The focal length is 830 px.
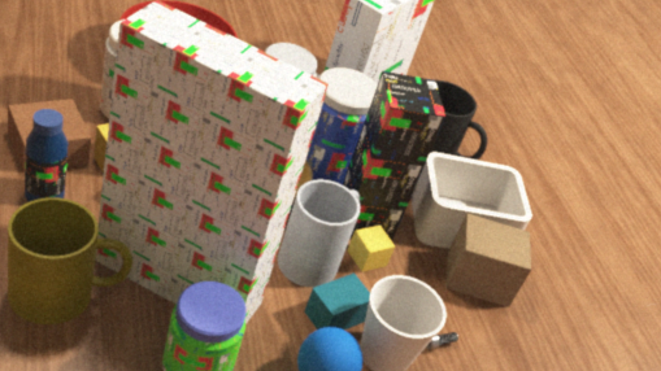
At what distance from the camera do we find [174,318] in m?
0.784

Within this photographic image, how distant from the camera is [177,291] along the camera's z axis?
0.883 meters

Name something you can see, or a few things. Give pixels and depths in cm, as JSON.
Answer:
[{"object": "bin", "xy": [465, 191], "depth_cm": 113.9}, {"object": "block", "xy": [370, 248], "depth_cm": 98.2}, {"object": "ball", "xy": [330, 361], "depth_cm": 81.7}]

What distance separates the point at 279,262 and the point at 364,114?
209mm

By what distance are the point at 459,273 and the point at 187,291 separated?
355 mm

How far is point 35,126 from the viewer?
35.00 inches

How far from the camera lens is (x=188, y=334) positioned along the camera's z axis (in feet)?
2.516

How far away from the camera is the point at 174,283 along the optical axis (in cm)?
87.8

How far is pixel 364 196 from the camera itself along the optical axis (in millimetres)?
1000

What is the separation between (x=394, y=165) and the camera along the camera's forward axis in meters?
0.969

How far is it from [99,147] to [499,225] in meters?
0.495

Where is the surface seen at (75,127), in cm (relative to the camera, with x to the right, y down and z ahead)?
(-30.2, -6.9, 100.0)

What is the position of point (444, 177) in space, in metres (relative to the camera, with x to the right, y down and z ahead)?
(0.155, -0.011, 1.122)

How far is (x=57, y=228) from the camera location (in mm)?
859

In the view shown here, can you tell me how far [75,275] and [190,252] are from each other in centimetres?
11.0
